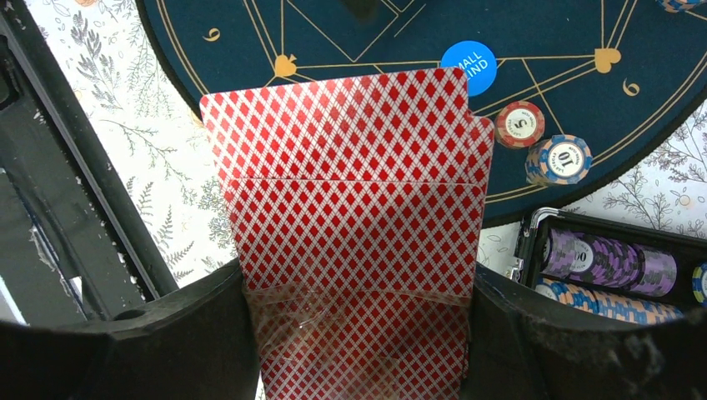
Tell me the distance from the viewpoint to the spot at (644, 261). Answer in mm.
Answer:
279 millimetres.
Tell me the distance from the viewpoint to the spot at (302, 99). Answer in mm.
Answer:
85 millimetres.
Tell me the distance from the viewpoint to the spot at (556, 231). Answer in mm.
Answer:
289 millimetres.
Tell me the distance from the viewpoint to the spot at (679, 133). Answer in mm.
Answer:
318 millimetres.
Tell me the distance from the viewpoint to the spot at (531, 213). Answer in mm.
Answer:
297 millimetres.
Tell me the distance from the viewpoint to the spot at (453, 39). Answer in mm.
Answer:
328 millimetres.
